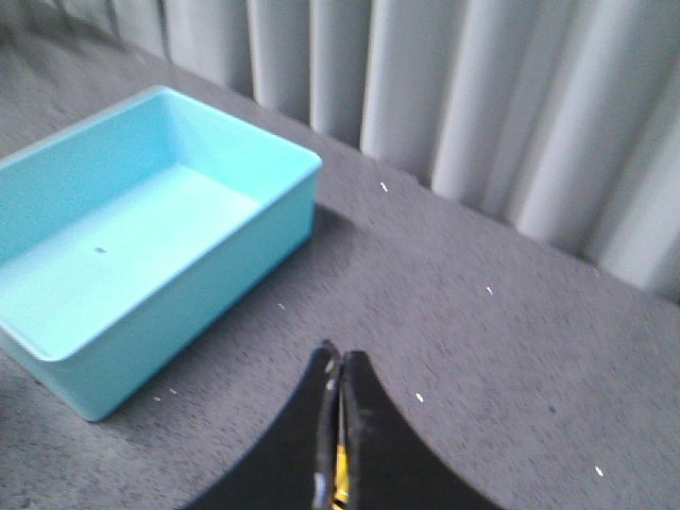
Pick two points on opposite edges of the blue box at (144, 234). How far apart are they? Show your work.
Physical size ≈ 25.5 cm
Edges: (55, 134), (217, 316)
Apparent size = √((217 − 55)² + (316 − 134)²) = 244 px
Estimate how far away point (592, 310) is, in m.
0.547
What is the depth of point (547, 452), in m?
0.428
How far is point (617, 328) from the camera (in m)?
0.530
